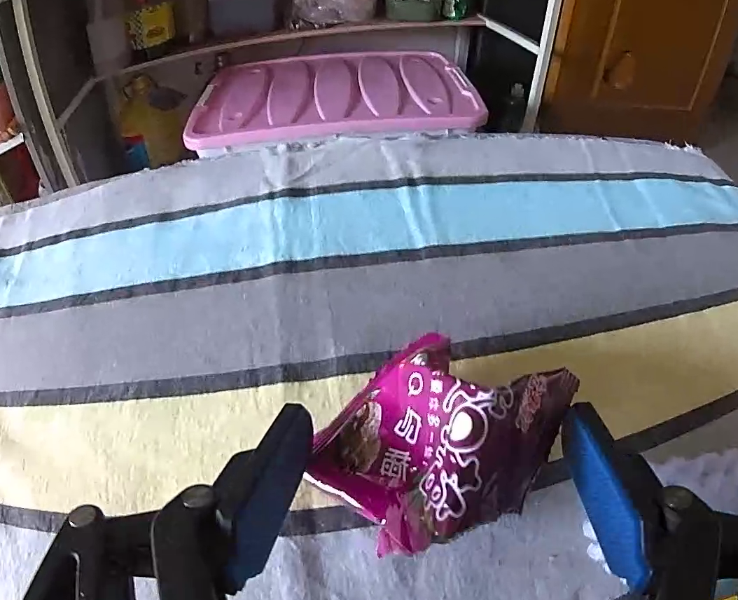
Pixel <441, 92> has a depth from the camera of 718 mm.
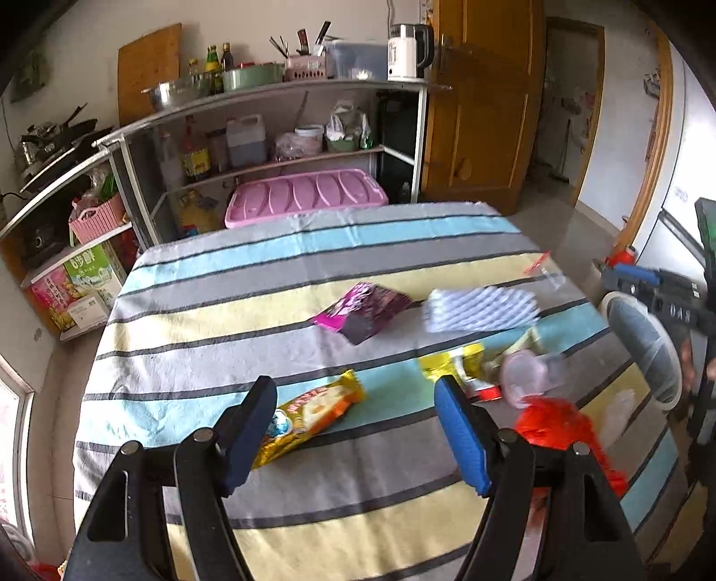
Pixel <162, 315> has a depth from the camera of 240 mm.
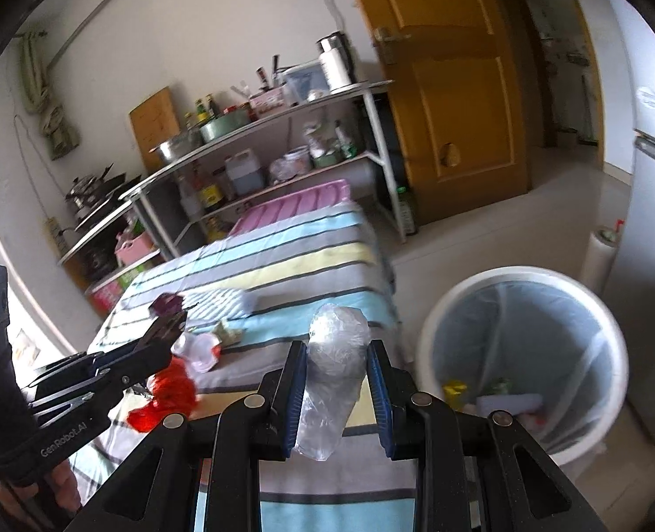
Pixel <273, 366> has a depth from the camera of 238 mm.
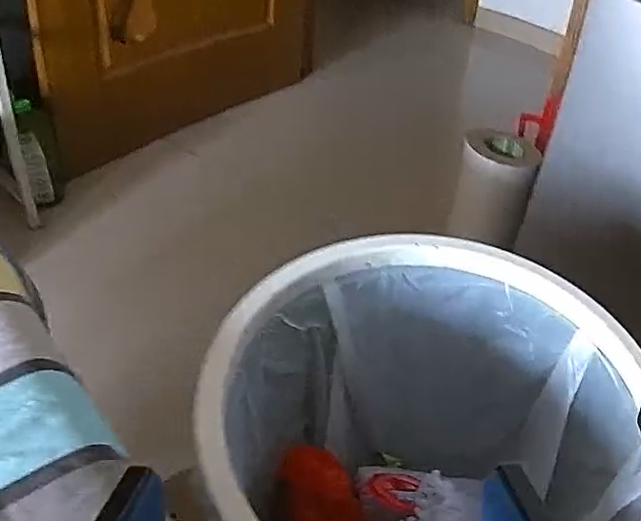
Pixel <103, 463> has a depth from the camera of 187 mm.
